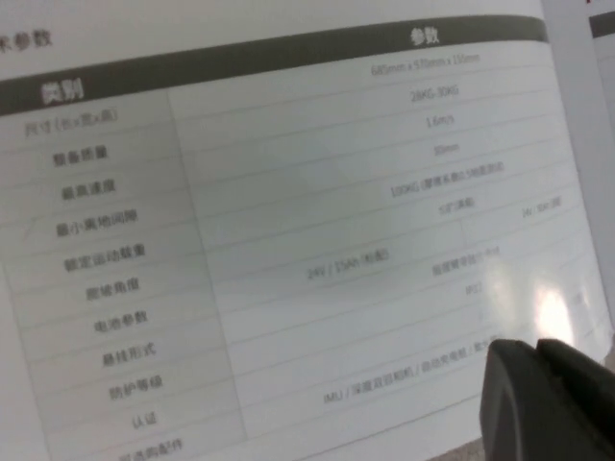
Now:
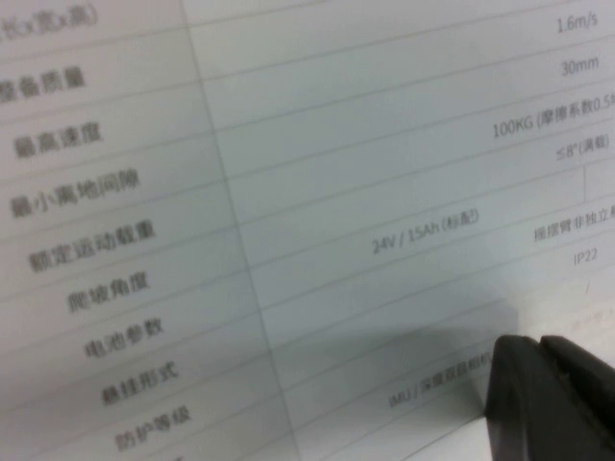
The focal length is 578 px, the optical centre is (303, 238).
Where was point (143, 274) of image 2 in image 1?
[136, 279]
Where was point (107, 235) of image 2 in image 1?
[114, 252]
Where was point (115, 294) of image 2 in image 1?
[117, 291]
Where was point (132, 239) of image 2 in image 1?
[130, 255]
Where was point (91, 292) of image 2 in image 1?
[101, 288]
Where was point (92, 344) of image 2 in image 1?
[99, 323]
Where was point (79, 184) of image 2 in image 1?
[99, 218]
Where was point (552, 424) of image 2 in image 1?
on the gripper
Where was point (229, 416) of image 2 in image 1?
[194, 379]
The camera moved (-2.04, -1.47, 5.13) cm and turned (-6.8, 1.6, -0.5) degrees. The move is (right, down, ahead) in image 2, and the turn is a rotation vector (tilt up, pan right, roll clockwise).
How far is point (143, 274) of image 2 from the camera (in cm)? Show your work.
In image 1: (136, 279)
Lens distortion: small
With the camera's turn undone = (136, 279) rotated by (6.8, -1.6, 0.5) degrees = (119, 209)
Parallax in y = 209 − 274 = -65 px
Pixels from centre = 209 − 238 = -29 px
Depth = (focal length × move down − pixels from centre × move ahead) / parallax = (578 × (-1.47) − (-29) × 5.13) / (-65) = (-849.66 − (-148.77)) / (-65) = -700.89 / (-65) = 10.8 cm
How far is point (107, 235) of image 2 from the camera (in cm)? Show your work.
In image 1: (114, 252)
Lens distortion: small
With the camera's turn undone = (114, 252) rotated by (6.8, -1.6, 0.5) degrees = (95, 181)
Parallax in y = 181 − 235 = -54 px
Pixels from centre = 181 − 238 = -57 px
Depth = (focal length × move down − pixels from centre × move ahead) / parallax = (578 × (-1.47) − (-57) × 5.13) / (-54) = (-849.66 − (-292.41)) / (-54) = -557.25 / (-54) = 10.3 cm
